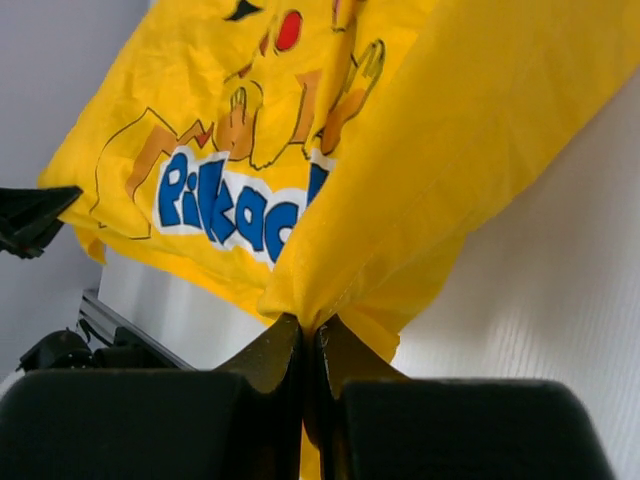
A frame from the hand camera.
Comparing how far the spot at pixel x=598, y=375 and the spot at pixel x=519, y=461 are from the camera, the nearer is the spot at pixel x=519, y=461.
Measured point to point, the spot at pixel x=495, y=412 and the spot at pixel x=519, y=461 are 0.4 cm apart.
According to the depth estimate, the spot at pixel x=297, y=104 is 29.8 cm from the camera.
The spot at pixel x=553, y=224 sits 26.8 cm from the camera.
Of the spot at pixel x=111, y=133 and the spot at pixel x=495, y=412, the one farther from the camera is the spot at pixel x=111, y=133.
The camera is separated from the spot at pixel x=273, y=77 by 33.2 cm.
